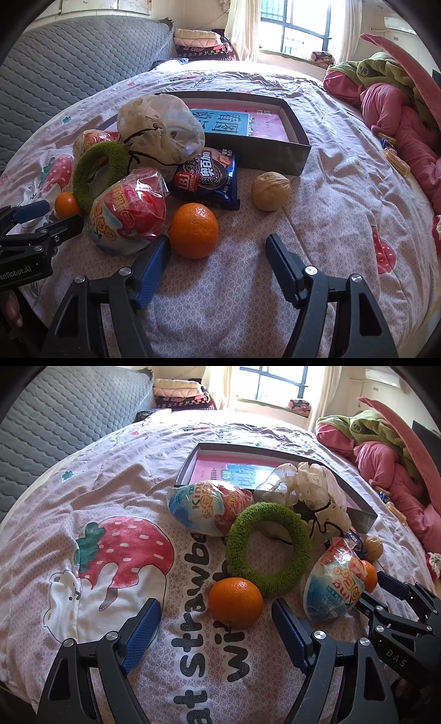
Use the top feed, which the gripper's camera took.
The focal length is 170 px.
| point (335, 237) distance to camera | 4.6 inches |
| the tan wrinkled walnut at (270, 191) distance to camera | 5.0 inches |
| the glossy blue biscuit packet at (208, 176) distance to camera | 5.3 inches |
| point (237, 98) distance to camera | 12.8 inches |
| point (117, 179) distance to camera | 5.1 inches |
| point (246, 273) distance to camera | 4.2 inches |
